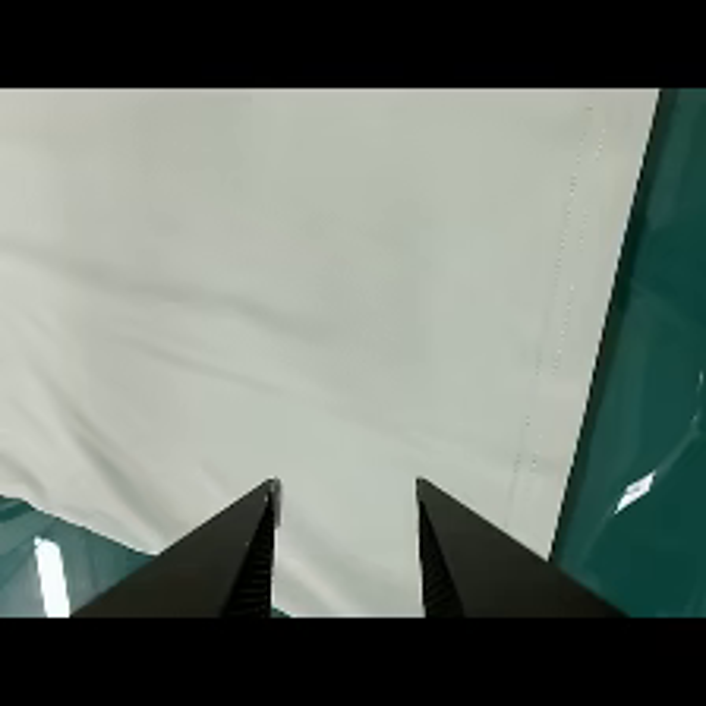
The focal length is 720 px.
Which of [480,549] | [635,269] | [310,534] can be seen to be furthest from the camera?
[310,534]

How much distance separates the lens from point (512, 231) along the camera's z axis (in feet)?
0.870

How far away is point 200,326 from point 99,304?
0.064 meters

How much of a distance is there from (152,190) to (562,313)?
0.612 feet

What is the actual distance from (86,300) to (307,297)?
131 mm

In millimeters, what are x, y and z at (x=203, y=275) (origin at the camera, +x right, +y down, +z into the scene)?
(-48, -54, 333)

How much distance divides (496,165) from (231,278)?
0.411ft

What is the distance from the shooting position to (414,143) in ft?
0.887

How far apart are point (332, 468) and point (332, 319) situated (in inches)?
2.81

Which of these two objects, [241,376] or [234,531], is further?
[241,376]

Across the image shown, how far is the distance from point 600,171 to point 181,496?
0.838 feet

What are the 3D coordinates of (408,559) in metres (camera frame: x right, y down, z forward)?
(0.047, 0.077, 0.334)

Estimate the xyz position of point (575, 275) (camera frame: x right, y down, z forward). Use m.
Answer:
(0.097, -0.042, 0.260)

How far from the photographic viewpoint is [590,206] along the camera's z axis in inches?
9.87

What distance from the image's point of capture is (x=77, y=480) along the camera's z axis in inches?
16.77

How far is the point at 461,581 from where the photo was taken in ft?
0.434

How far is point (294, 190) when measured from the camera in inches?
11.65

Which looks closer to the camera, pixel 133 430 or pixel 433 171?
pixel 433 171

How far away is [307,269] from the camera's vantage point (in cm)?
30.7

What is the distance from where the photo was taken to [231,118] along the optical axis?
0.980 ft

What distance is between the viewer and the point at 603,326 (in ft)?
0.858

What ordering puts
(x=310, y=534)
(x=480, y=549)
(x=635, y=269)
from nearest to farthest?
1. (x=480, y=549)
2. (x=635, y=269)
3. (x=310, y=534)

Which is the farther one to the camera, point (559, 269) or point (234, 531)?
point (559, 269)
